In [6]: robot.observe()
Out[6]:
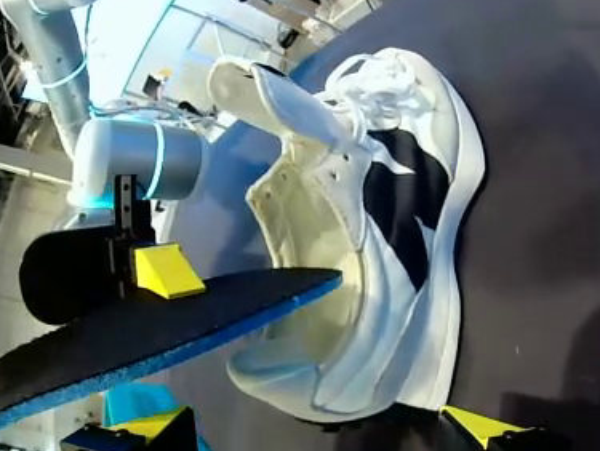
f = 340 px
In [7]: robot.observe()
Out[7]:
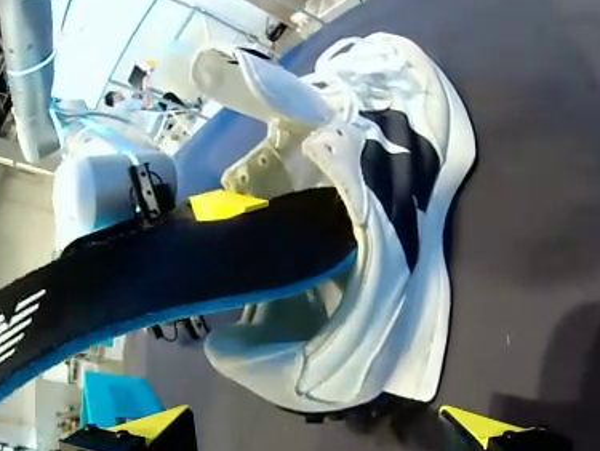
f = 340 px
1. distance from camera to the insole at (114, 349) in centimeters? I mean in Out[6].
9.3
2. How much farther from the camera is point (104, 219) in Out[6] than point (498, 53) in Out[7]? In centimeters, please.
8.1
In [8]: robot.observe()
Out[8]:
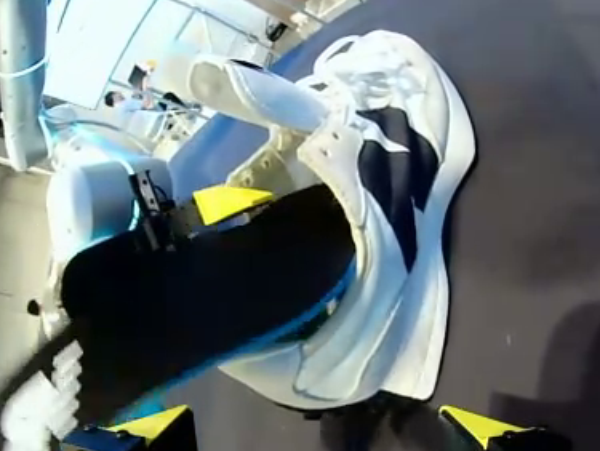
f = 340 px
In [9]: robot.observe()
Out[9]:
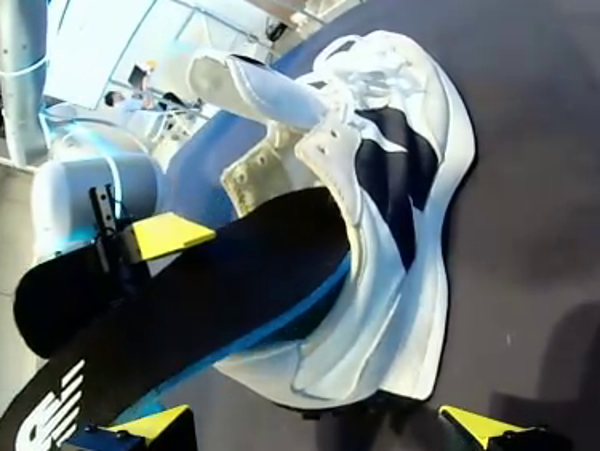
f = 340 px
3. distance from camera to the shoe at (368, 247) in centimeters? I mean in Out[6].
15.8
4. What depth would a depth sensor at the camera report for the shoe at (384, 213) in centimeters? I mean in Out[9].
16.1
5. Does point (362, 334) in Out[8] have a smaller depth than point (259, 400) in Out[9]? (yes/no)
Yes
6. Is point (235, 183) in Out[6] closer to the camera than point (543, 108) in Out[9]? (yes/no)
No
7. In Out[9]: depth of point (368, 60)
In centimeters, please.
19.6
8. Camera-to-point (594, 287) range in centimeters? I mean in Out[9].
11.8
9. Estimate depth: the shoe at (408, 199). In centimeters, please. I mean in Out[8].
17.2
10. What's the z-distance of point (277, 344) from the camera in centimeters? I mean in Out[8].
13.6
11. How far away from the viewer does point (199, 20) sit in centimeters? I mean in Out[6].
286.4
